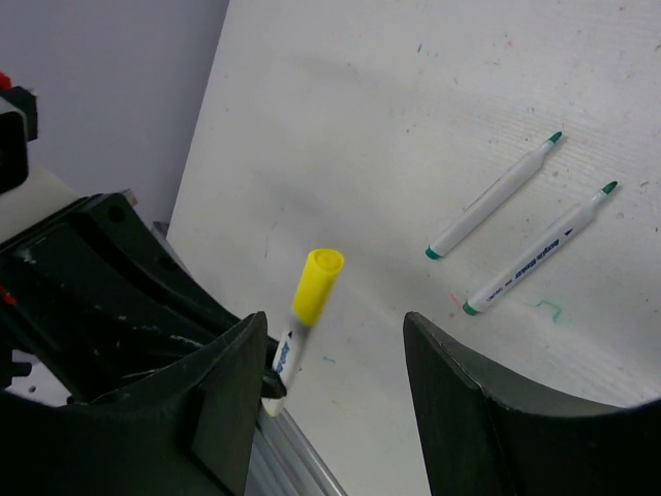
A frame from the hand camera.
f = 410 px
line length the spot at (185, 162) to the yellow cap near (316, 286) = 59 centimetres
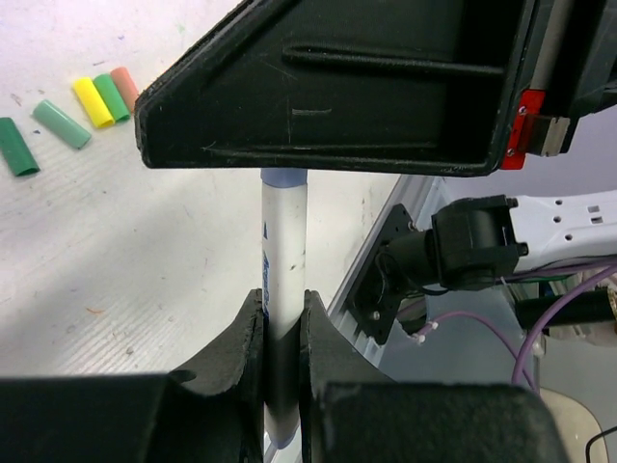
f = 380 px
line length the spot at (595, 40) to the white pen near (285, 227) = 8 centimetres
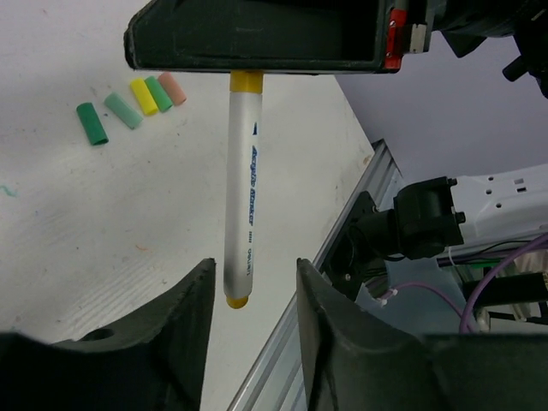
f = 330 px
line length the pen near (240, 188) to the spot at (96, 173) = 17 centimetres
